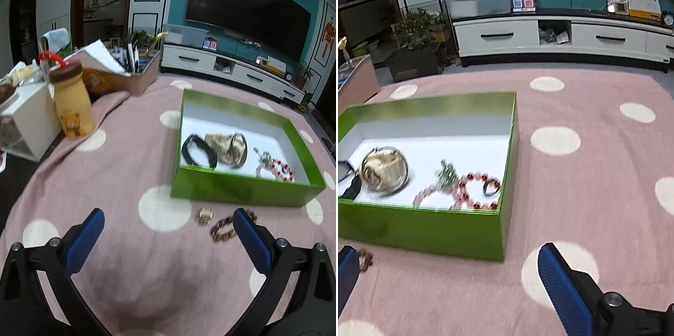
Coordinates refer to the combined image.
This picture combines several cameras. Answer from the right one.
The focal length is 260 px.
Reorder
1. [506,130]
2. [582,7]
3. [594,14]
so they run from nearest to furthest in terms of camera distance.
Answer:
[506,130]
[594,14]
[582,7]

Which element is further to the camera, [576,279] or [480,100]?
[480,100]

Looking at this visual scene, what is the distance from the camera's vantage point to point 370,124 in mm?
383

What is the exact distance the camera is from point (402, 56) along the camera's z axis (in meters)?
1.643

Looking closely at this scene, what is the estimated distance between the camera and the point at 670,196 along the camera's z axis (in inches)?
10.92

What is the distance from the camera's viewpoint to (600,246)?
9.39 inches

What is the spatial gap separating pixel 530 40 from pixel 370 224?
1.799 m

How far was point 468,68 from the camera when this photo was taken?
184.4 centimetres

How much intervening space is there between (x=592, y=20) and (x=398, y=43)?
1.488 metres

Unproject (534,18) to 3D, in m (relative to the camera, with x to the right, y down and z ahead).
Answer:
(0.248, -1.027, 1.589)

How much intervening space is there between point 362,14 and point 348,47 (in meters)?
0.744

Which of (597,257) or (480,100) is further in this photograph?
(480,100)

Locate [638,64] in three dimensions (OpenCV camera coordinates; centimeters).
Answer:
(107.7, -79.7, 173.2)

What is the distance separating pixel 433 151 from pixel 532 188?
0.158 m

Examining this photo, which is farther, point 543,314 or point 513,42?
point 513,42

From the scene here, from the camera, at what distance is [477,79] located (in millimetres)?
554

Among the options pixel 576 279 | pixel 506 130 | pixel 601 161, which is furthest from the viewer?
pixel 506 130

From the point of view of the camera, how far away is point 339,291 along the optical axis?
75 mm

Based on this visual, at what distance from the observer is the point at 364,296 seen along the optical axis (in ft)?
0.660

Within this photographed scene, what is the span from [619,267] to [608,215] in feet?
0.209

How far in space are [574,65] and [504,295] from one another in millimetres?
1860

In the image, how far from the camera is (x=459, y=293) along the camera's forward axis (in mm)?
210

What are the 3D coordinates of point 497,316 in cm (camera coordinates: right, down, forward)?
(-0.2, 12.3, 19.3)
